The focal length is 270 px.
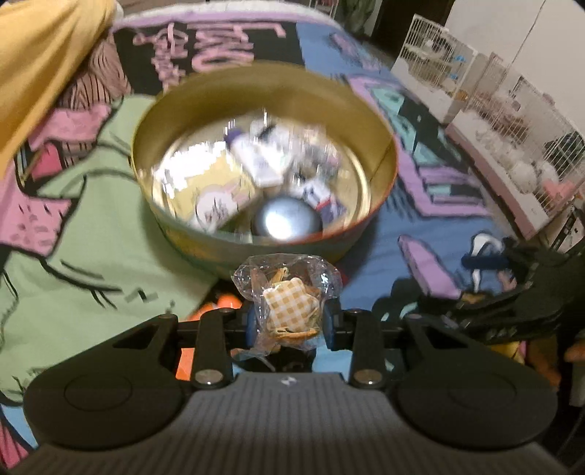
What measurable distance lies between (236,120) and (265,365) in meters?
0.305

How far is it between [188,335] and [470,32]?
248.9 cm

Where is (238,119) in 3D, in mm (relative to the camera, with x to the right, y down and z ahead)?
(-71, -155, 349)

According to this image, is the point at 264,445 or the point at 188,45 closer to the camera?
the point at 264,445

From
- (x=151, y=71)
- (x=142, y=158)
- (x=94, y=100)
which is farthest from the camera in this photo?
(x=151, y=71)

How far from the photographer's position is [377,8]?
6.841 ft

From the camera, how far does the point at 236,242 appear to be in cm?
18.9

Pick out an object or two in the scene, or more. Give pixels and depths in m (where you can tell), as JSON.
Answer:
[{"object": "clear plastic bag", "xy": [287, 292]}, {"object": "round tin", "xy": [380, 128], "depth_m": 0.293}]

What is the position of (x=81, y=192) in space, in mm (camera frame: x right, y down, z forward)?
(-255, -48, 259)

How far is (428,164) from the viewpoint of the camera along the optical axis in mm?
380

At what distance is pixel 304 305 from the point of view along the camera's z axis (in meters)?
0.127

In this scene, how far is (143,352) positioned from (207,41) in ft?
2.149

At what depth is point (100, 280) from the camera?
0.219 m

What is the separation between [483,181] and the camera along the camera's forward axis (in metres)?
1.257

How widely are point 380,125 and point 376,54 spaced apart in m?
2.673

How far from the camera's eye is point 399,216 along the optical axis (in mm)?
318

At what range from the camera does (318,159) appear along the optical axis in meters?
0.282

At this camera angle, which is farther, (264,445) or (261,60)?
(261,60)
